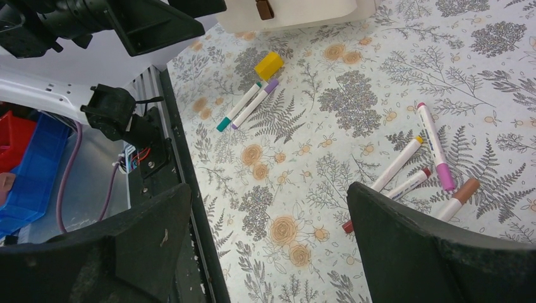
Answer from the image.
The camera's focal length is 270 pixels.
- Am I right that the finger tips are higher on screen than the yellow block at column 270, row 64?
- No.
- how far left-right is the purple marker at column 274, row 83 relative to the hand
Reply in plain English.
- Seen from the wrist camera, the purple marker at column 274, row 83 is offset from the fingertips by 0.3 inches to the right.
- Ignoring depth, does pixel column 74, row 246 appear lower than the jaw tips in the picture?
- Yes.
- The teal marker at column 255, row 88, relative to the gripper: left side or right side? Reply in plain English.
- From the hand's current position, the teal marker at column 255, row 88 is to the left.
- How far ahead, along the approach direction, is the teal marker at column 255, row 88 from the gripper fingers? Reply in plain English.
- In the gripper's forward direction, the gap from the tips to the teal marker at column 255, row 88 measures 14.1 inches.
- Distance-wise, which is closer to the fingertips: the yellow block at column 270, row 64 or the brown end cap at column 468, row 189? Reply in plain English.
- Of the yellow block at column 270, row 64 and the brown end cap at column 468, row 189, the one closer to the gripper's fingertips is the brown end cap.
